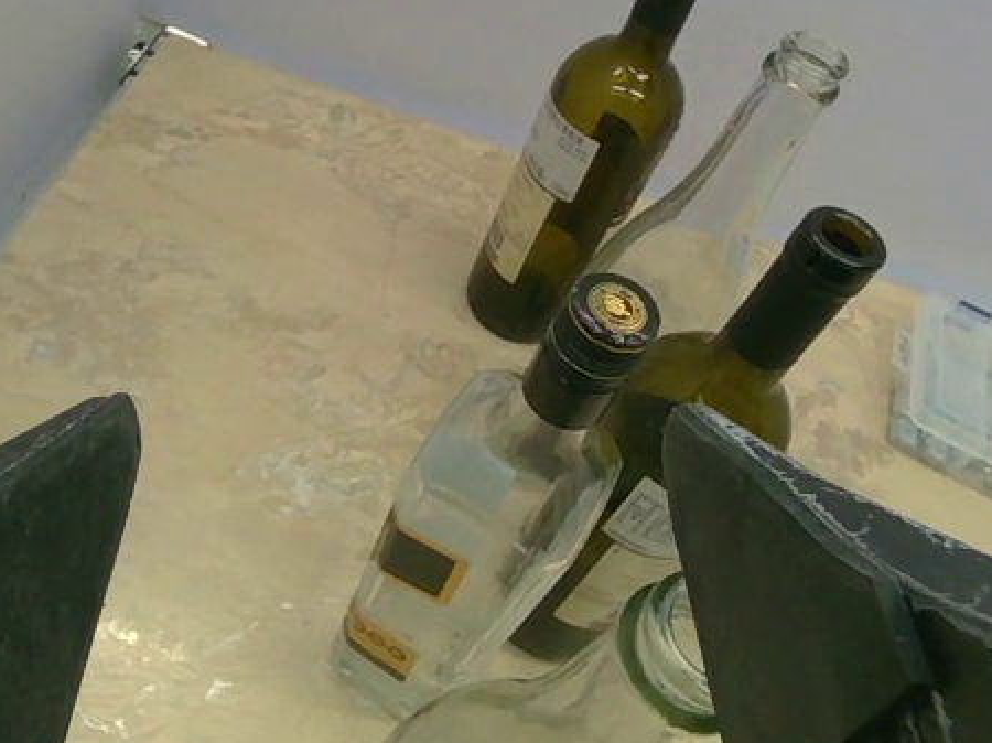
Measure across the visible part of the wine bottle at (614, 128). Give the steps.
True size ≈ 7.1 cm
Endpoints: (548, 95), (662, 152)
Apparent size = √((662 − 548)² + (152 − 95)²) = 127 px
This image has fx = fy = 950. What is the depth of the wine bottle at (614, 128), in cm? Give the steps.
Distance from the camera = focal length × true size ÷ apparent size = 950 × 7.1 ÷ 127 = 53.1 cm
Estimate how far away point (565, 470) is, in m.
0.322
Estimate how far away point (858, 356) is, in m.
0.718
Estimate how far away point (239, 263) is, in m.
0.622
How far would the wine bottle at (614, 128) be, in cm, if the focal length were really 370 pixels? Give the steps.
Distance from the camera = focal length × true size ÷ apparent size = 370 × 7.1 ÷ 127 = 20.7 cm
